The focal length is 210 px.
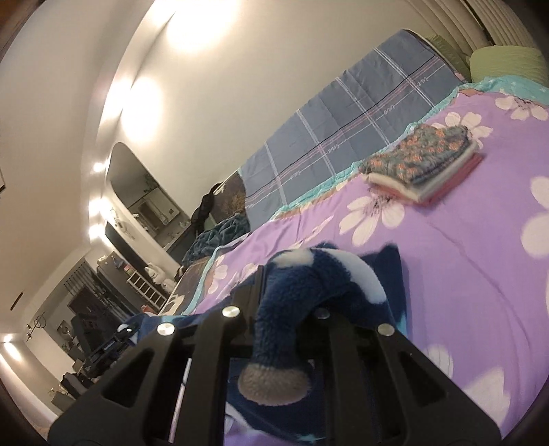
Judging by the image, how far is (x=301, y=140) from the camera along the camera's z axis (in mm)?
1131

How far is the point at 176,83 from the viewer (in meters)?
1.388

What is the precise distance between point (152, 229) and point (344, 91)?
3.983 metres

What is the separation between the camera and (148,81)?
142.5 cm

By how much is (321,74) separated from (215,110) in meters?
0.838

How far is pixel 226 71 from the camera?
4.080ft

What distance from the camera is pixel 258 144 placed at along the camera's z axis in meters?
1.439

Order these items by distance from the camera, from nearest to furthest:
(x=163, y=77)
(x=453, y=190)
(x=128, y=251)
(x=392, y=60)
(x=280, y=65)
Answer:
(x=453, y=190) → (x=392, y=60) → (x=280, y=65) → (x=163, y=77) → (x=128, y=251)

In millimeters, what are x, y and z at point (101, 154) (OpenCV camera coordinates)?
(-2353, -852, 2025)

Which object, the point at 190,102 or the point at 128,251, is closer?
the point at 190,102

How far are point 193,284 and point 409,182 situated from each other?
43.66 inches

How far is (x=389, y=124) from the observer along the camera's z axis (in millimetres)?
835

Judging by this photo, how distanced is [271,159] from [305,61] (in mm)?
693

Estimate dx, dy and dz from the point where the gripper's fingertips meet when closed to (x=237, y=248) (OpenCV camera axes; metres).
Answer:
(-0.190, 0.116, 0.899)

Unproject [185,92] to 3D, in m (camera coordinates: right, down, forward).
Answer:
(-0.752, -1.046, 1.416)

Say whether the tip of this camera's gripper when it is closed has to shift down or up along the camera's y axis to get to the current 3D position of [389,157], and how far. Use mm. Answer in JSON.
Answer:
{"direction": "up", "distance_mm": 182}

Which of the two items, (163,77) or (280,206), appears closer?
(280,206)

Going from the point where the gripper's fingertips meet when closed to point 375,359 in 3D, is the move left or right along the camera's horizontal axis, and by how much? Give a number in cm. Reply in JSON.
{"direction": "right", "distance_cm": 3.7}

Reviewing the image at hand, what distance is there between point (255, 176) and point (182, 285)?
834 millimetres

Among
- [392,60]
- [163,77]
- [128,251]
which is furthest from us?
[128,251]

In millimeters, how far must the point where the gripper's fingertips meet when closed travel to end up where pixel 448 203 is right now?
344

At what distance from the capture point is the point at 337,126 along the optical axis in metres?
1.000

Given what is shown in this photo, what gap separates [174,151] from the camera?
175.3 centimetres

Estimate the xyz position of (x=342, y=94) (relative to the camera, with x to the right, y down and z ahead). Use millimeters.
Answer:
(363, -672, 963)

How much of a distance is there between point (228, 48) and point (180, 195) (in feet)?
4.824

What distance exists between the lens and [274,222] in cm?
101.7
